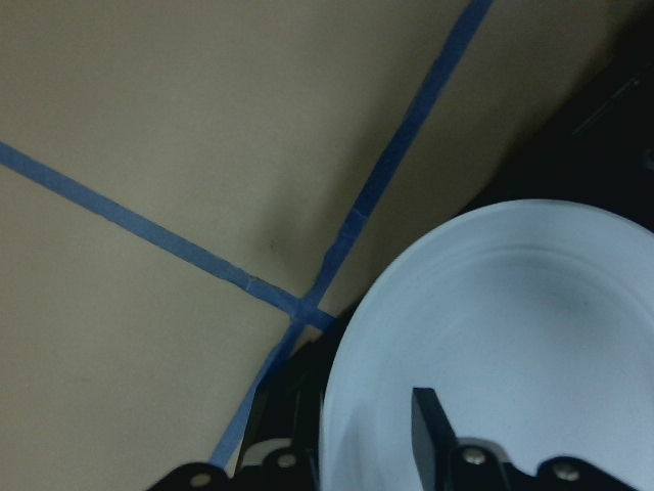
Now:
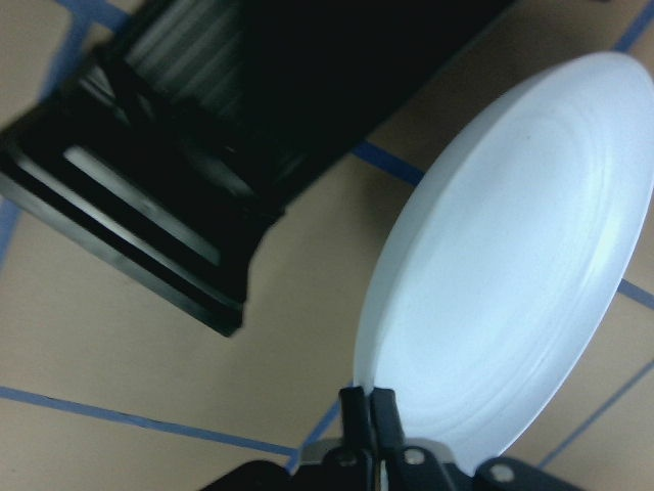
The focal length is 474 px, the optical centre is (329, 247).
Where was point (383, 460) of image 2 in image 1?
on the gripper
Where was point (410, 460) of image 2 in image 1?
on the gripper
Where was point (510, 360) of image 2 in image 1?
out of view
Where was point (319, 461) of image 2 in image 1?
on the gripper
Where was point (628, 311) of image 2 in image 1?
out of view
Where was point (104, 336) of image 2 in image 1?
out of view
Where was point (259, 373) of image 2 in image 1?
out of view
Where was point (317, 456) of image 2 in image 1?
on the gripper
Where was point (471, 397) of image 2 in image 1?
out of view
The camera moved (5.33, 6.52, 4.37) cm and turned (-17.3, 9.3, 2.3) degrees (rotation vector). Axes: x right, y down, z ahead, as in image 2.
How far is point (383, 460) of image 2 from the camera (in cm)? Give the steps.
In image 1: it moves with the camera, so can't triangulate
Estimated depth ≈ 12.2 cm
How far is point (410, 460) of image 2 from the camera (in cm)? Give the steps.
In image 1: it moves with the camera, so can't triangulate
Estimated depth ≈ 11.1 cm
